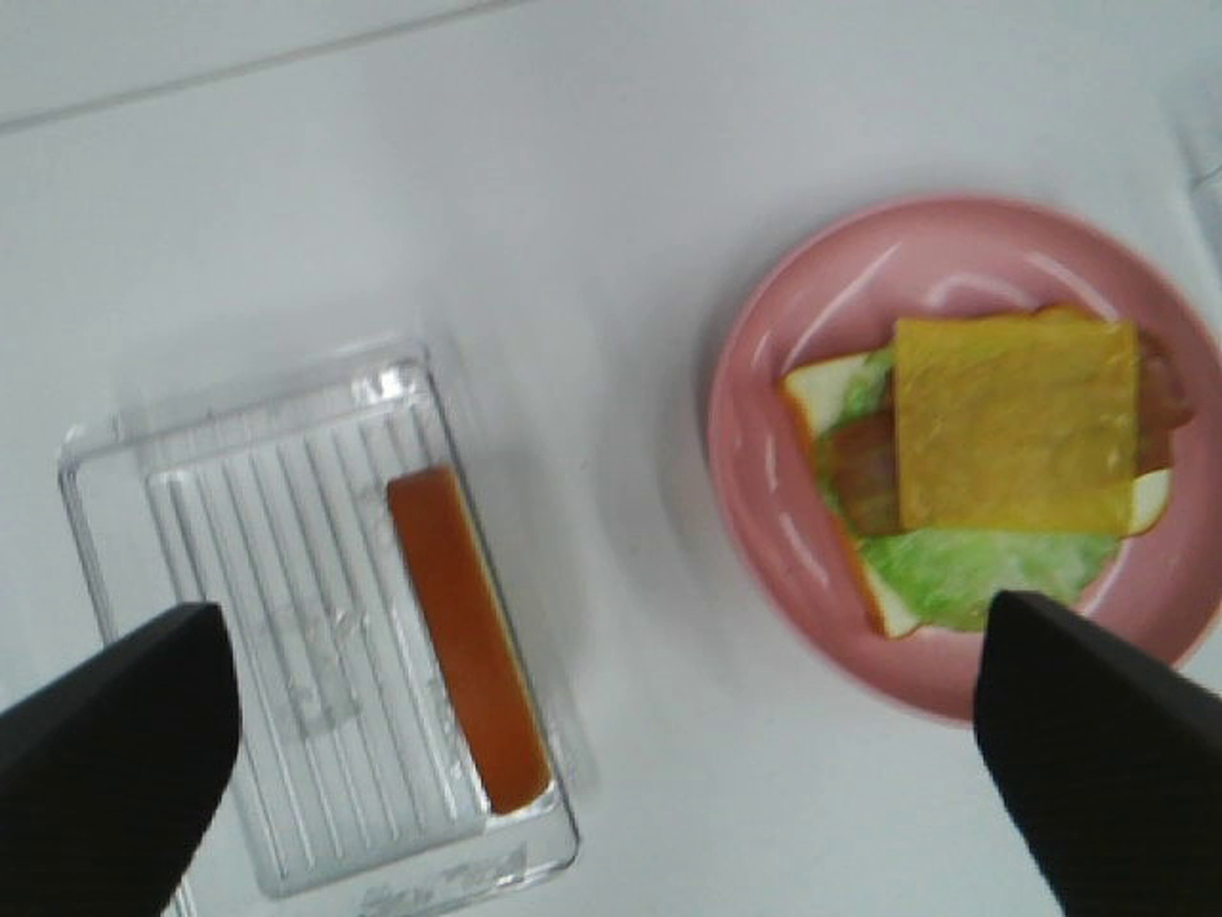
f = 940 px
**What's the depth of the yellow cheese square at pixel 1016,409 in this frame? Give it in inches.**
13.9 inches.

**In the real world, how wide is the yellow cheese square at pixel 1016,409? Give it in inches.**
3.5 inches.

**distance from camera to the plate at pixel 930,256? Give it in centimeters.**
39.0 centimeters.

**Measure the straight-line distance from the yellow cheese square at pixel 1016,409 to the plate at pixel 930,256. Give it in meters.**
0.076 meters.

